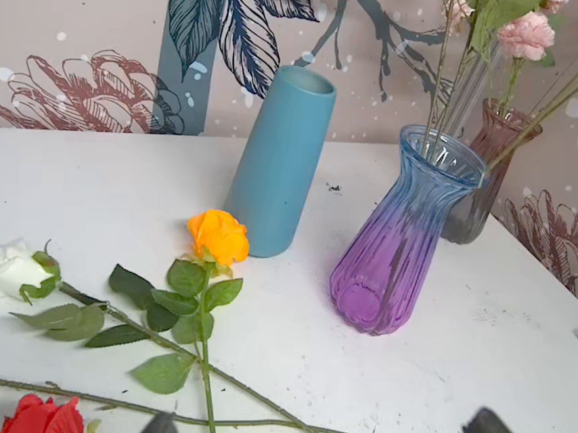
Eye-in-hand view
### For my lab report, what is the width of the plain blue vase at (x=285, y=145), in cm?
8.6 centimetres.

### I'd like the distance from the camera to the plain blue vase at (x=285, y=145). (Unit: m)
0.506 metres.

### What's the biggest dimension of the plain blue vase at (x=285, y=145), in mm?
214 millimetres.

